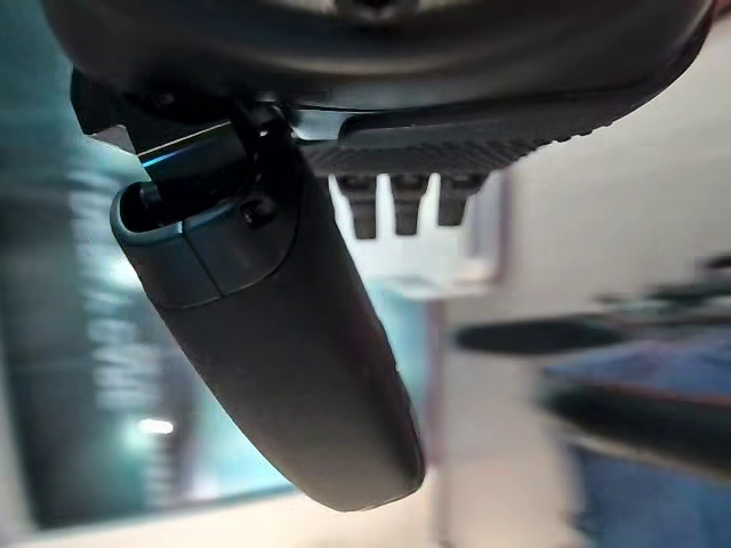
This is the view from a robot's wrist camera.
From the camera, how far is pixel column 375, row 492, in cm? 7.7
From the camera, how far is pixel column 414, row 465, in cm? 7.7
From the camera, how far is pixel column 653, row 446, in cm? 13.7
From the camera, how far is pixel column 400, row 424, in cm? 7.1
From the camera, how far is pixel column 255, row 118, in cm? 5.2
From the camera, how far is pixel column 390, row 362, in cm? 6.9
